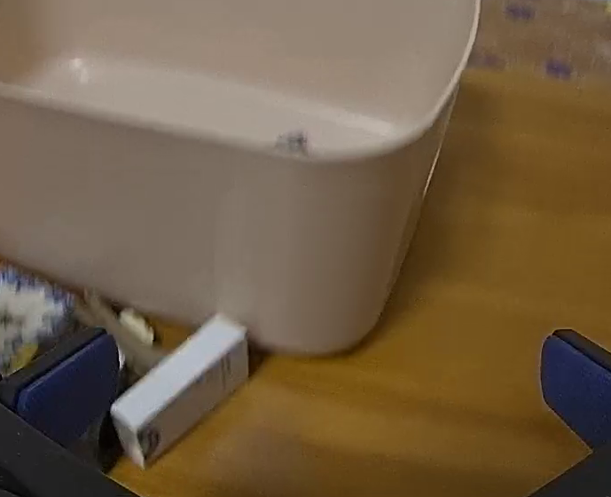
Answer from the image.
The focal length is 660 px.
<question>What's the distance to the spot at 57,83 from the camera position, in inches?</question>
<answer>16.9 in</answer>
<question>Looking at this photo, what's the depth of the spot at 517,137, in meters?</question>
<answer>0.411 m</answer>
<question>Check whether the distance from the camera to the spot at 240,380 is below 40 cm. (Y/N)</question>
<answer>Y</answer>
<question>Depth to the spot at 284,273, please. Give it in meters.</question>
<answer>0.234 m</answer>
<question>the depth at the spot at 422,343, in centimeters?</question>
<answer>29.4 cm</answer>
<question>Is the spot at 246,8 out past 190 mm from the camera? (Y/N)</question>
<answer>Y</answer>
